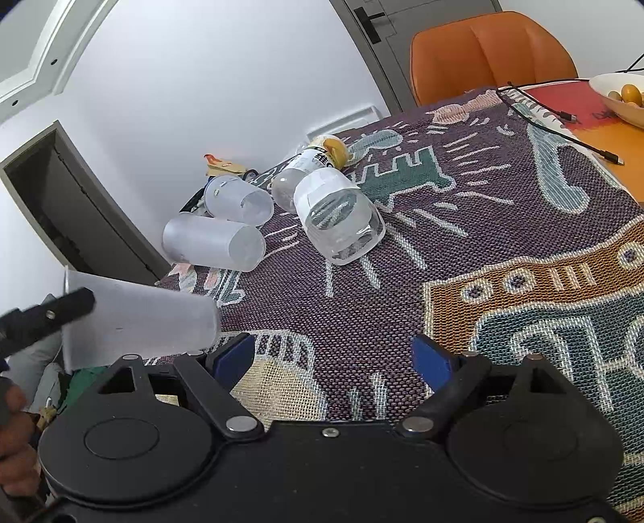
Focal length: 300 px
the cup seen at column 141, row 318 distance from lens (m):
0.185
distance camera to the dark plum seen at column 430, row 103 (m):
not in this picture
estimated 3D distance, the point at column 92, row 265 to the tumbler seen at column 338, row 213 (m):
3.322
the point at column 239, row 263 / the point at column 470, row 54 distance (m):
0.765
